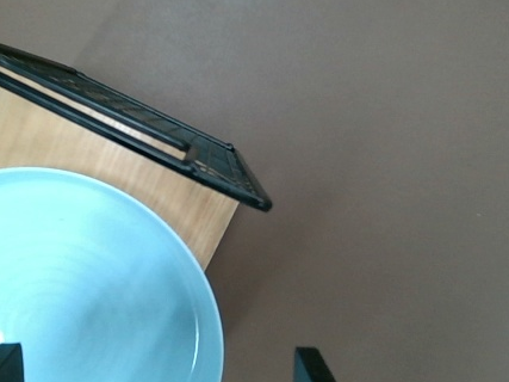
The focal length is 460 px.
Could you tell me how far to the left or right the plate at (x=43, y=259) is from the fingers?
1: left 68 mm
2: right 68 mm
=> 1: left 68 mm
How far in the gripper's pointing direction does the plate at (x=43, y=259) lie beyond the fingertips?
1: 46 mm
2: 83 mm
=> 2: 83 mm
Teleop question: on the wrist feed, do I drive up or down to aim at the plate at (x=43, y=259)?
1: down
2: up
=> 2: up
